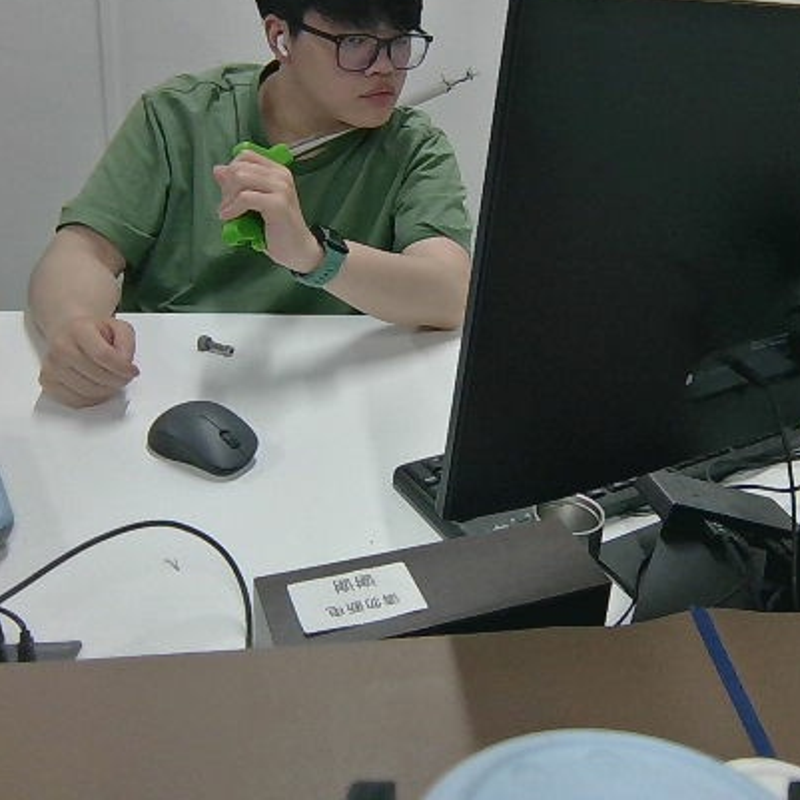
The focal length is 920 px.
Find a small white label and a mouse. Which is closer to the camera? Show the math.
Small white label: pixel (370, 595), depth ≈ 59.6 cm
Mouse: pixel (200, 435), depth ≈ 82.5 cm
Compare the depths: 59.6 < 82.5
Closer to the camera: small white label
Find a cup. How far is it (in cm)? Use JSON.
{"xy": [581, 515], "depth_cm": 72.5}
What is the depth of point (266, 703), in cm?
46.2
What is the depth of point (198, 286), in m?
1.161
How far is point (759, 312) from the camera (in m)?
0.630
